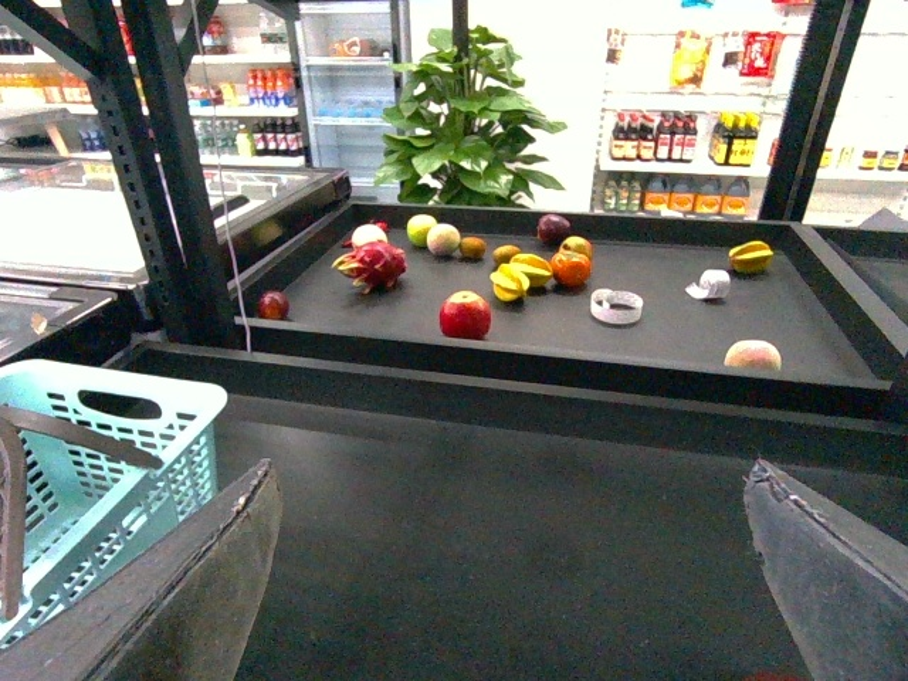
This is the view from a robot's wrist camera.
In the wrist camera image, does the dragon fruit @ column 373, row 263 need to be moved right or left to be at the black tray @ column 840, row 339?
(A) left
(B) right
B
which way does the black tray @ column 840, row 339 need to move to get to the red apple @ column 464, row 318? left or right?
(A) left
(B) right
A
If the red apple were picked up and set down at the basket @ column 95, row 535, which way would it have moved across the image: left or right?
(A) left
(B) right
A
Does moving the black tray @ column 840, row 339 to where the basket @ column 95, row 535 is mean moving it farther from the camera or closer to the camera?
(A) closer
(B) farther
A
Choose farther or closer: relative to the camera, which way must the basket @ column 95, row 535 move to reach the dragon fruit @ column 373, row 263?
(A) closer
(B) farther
B
